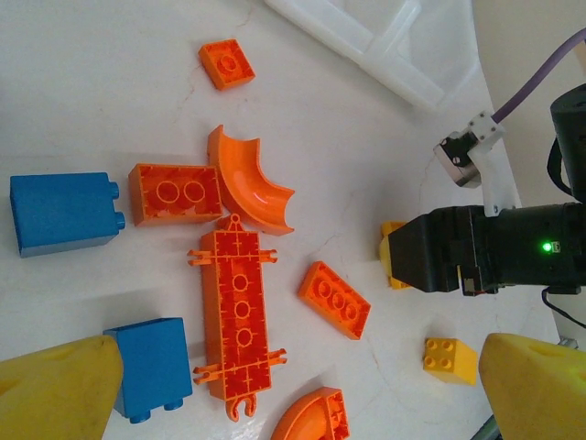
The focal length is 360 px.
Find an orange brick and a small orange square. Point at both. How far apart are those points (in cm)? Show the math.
Orange brick: at (324, 291), depth: about 27.7 cm
Small orange square: at (224, 61), depth: about 26.7 cm
Difference across the image: about 18.8 cm
Depth difference = 27.7 - 26.7 = 1.0 cm
Total distance = sqrt(difference across the image^2 + depth difference^2) = sqrt(18.8^2 + 1.0^2) = 18.8 cm
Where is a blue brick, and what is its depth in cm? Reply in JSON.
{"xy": [61, 211], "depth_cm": 16.0}
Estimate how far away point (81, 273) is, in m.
0.187
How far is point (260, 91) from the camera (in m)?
0.291
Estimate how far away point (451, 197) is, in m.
0.448
